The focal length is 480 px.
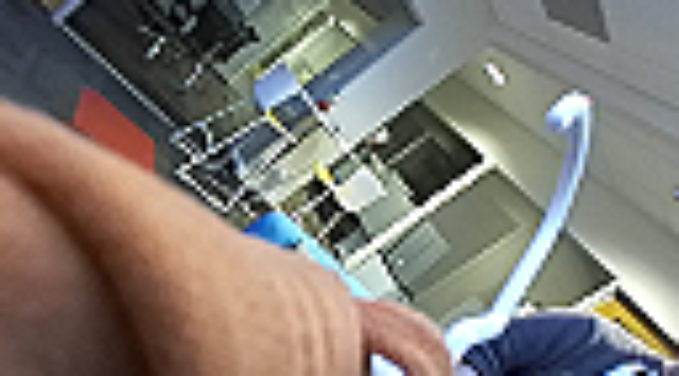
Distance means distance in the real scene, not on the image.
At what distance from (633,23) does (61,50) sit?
3255 millimetres

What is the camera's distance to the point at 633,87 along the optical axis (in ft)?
9.774

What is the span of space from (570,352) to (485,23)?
3.366 m

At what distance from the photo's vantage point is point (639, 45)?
270.5 centimetres

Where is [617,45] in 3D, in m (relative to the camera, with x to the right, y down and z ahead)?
(1.581, -0.814, 2.842)

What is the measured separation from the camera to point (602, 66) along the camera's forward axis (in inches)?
122.01

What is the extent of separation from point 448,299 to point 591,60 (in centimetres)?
228.1

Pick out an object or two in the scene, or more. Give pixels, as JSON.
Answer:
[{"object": "orange cloth", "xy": [92, 288]}, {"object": "white hook", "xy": [554, 214]}]

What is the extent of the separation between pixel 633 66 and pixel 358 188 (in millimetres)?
1916

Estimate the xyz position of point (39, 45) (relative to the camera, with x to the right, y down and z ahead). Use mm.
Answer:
(-1740, -834, 2666)

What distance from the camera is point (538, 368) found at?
0.969 m

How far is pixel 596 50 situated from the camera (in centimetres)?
302.9

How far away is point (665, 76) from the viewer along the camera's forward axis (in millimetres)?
2696

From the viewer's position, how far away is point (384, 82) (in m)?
3.849

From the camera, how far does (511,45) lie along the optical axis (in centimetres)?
363.7
